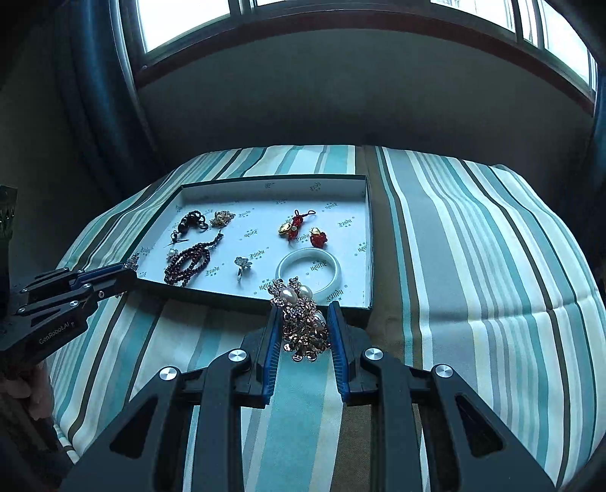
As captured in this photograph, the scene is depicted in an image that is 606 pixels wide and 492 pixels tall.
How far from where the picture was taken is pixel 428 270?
23.3 cm

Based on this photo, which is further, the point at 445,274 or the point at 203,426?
the point at 445,274

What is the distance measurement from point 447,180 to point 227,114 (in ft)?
2.44

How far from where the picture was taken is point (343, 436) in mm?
138

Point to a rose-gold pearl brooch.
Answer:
(303, 322)

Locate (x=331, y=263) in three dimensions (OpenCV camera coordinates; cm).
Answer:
(2.9, 1.0, 25.1)

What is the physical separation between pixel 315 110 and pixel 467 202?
22.37 inches

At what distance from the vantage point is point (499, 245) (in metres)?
0.24

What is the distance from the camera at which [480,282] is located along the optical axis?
0.21 meters

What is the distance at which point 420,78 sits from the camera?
48.9 cm

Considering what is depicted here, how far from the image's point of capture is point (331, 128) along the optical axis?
0.69 meters

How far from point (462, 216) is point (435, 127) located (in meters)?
0.52

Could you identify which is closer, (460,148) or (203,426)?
(203,426)

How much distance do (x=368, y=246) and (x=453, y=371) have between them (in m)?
0.20

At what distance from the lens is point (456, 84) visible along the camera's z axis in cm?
45.9

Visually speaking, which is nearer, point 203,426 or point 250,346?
point 203,426

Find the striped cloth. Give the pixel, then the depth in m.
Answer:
[473,265], 0.226 m

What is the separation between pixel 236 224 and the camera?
32.5 centimetres

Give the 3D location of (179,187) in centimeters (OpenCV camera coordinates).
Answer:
(-23.3, -12.2, 37.3)

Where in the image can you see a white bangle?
[309, 267]
